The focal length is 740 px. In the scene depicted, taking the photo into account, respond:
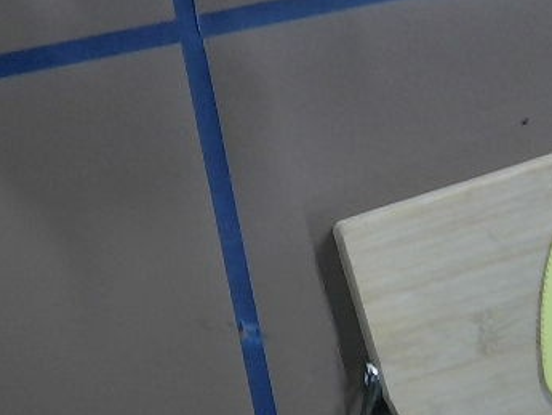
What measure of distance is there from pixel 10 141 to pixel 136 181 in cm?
5.7

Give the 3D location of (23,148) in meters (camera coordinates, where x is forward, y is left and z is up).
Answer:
(0.320, 0.110, 0.026)

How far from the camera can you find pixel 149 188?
1.066ft

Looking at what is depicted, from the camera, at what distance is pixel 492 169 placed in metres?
0.337

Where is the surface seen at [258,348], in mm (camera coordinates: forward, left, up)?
(331, 8, -63)

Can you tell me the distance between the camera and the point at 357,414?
1.103ft

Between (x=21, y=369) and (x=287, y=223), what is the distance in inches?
5.31

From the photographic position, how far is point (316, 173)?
331mm

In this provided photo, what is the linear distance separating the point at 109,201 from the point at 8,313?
0.220 ft

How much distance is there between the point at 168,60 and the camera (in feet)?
1.062

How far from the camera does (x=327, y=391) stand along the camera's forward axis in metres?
0.335

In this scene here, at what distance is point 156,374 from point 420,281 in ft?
0.404

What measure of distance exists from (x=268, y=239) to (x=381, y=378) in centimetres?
7.9

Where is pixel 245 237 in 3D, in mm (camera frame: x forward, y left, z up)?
(329, 14, -14)

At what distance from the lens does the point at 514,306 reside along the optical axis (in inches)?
12.90

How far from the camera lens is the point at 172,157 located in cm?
32.5

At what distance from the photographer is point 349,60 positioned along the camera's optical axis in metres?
0.330

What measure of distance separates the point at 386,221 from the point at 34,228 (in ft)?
0.502
